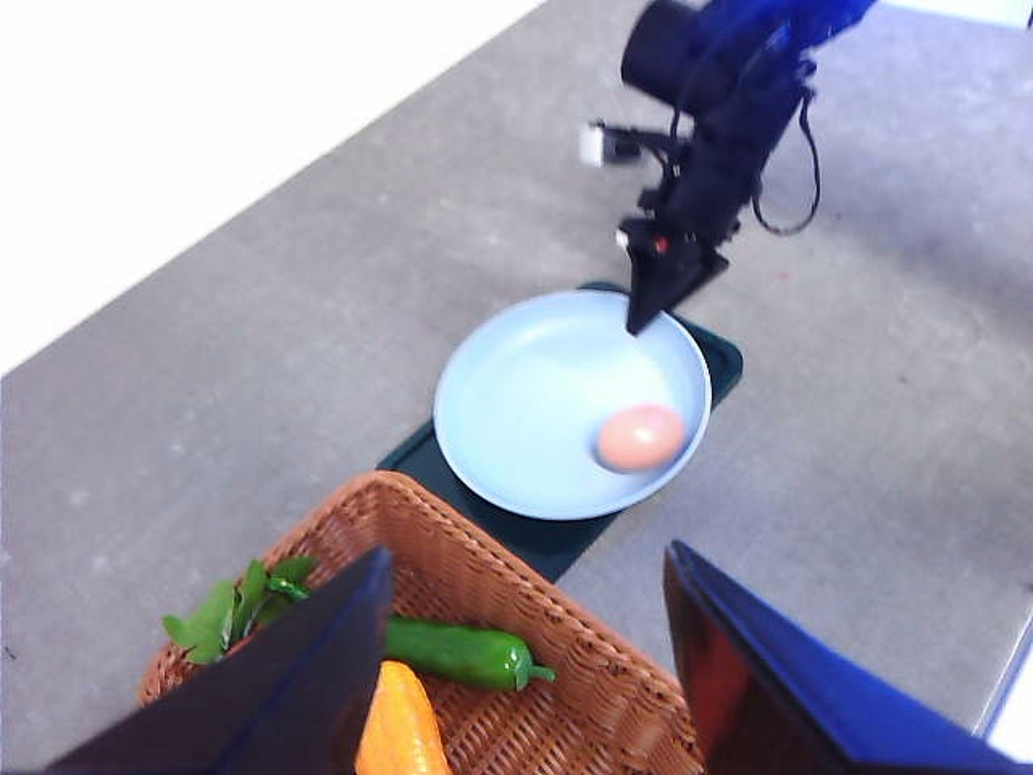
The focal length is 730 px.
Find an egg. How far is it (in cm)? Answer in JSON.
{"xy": [641, 438], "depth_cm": 51.4}
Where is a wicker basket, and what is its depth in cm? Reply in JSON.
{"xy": [502, 583], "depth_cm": 42.9}
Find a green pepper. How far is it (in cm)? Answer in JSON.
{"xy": [460, 651], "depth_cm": 42.2}
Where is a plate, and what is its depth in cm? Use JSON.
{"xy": [525, 412], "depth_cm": 57.9}
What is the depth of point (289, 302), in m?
0.711
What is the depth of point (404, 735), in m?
0.380
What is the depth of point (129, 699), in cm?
47.8
